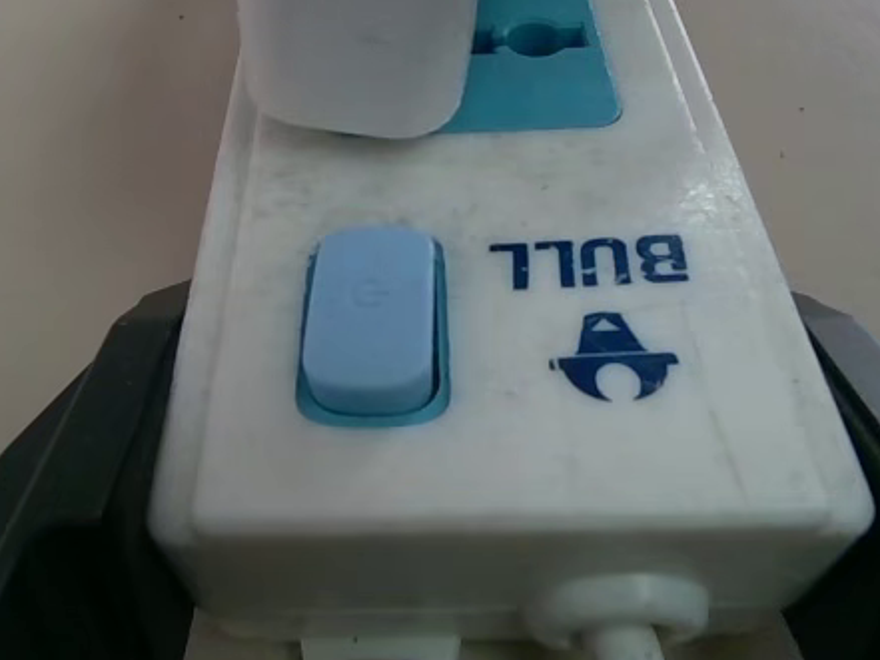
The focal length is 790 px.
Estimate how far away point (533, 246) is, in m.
0.077
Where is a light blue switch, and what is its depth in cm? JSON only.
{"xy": [370, 353], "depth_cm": 6.6}
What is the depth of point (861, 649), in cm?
6.5
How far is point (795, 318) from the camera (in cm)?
7.0
